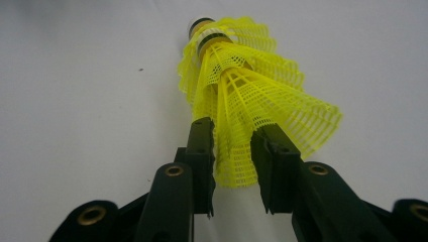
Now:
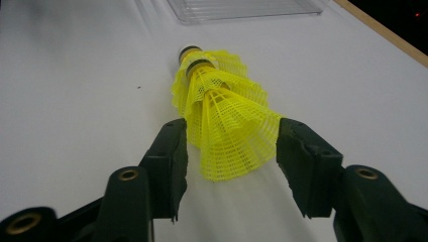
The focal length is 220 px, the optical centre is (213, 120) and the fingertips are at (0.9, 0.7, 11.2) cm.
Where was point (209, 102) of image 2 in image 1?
[227, 87]
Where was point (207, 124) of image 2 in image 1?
[225, 115]
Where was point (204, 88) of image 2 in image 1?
[221, 66]
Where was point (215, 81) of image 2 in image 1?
[236, 57]
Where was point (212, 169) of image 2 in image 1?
[230, 173]
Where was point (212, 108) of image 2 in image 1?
[231, 94]
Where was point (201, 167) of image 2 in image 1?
[216, 171]
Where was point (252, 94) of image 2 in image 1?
[282, 77]
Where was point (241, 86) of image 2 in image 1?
[268, 67]
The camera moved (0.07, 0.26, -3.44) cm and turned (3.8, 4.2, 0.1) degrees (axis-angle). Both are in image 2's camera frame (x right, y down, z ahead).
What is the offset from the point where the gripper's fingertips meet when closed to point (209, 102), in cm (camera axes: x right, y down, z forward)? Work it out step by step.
Same point in image 1: (227, 87)
Lens distortion: small
Without the rotation = (227, 87) rotated by (-3.8, -4.2, -0.1) degrees = (211, 102)
Shift in x = 211 - 209 = 2 px, too small to triangulate
Estimated depth ≈ 14.3 cm
Right of the camera = (x - centre x) * depth / focal length = (209 - 213) * 14.3 / 220 = -0.3 cm
Down from the camera = (y - centre y) * depth / focal length = (102 - 120) * 14.3 / 220 = -1.2 cm
From the fingertips = (right, down, depth) - fingertips = (-0.3, -1.2, 14.3) - (0.9, 0.7, 11.2) = (-1.2, -1.9, 3.1) cm
Is that point where the fingertips would close? no
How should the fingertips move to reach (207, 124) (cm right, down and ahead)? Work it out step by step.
Same point in image 1: (225, 115)
Lens distortion: small
Without the rotation = (225, 115) rotated by (-3.8, -4.2, -0.1) degrees = (209, 130)
Shift in y = 130 - 124 = 6 px, too small to triangulate
Estimated depth ≈ 14.2 cm
Right of the camera = (x - centre x) * depth / focal length = (207 - 213) * 14.2 / 220 = -0.4 cm
Down from the camera = (y - centre y) * depth / focal length = (124 - 120) * 14.2 / 220 = 0.3 cm
From the fingertips = (right, down, depth) - fingertips = (-0.4, 0.3, 14.2) - (0.9, 0.7, 11.2) = (-1.3, -0.4, 3.0) cm
Is that point where the fingertips would close? no
